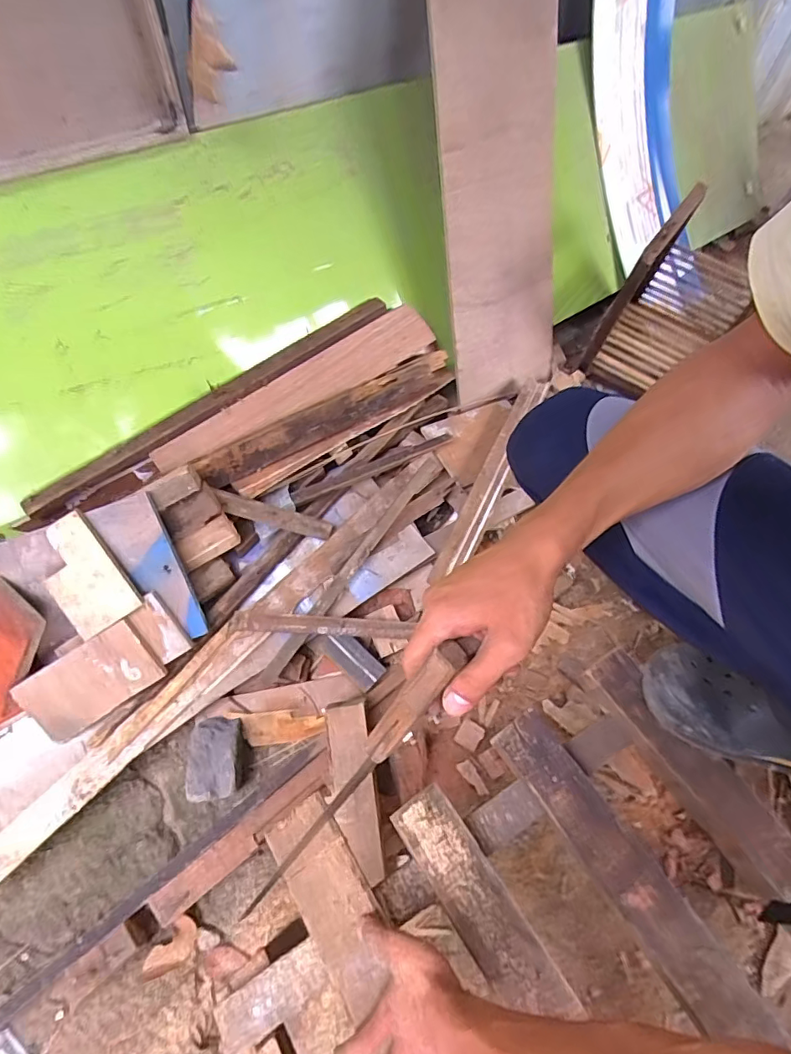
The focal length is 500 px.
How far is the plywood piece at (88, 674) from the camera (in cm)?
76.2
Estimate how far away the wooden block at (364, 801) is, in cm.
75.7
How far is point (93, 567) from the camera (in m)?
0.753
